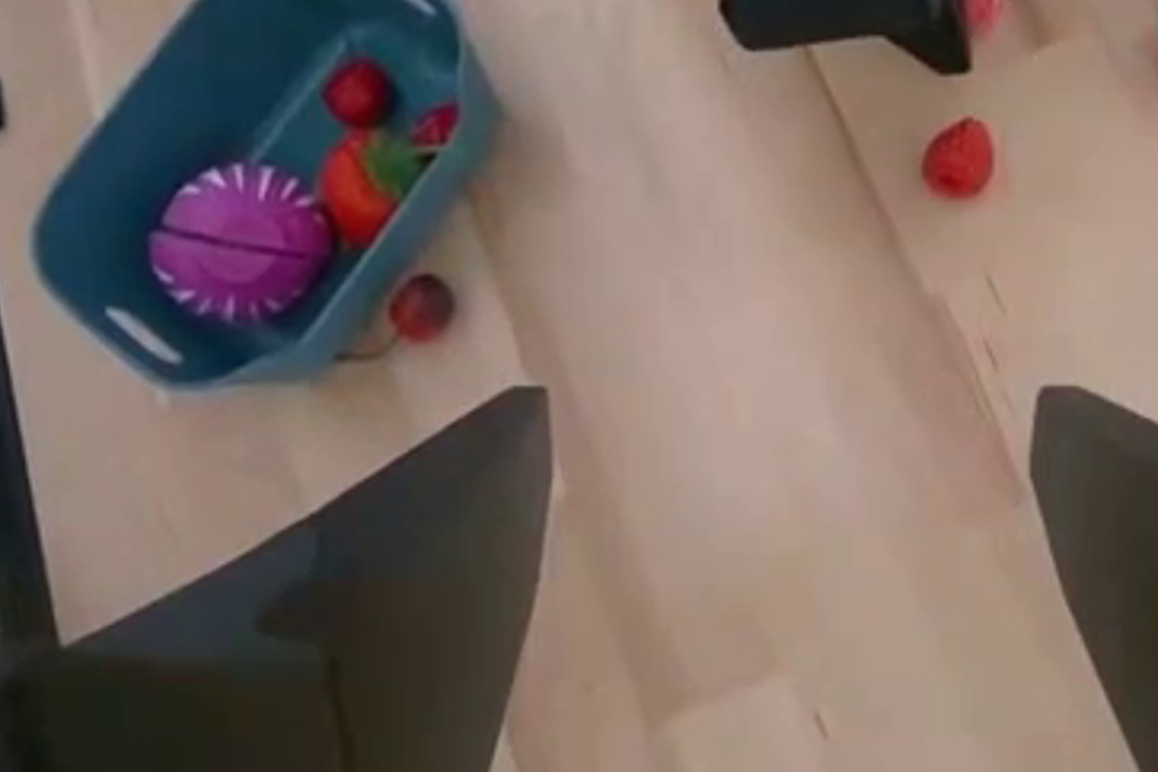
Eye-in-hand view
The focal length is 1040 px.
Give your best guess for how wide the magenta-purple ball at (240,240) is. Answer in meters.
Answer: 0.057 meters
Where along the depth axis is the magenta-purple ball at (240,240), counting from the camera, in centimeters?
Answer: 34.9 centimeters
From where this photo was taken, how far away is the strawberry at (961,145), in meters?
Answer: 0.346 meters
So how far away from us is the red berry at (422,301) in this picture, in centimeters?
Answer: 36.2 centimeters
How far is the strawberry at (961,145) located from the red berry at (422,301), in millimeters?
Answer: 193 millimeters
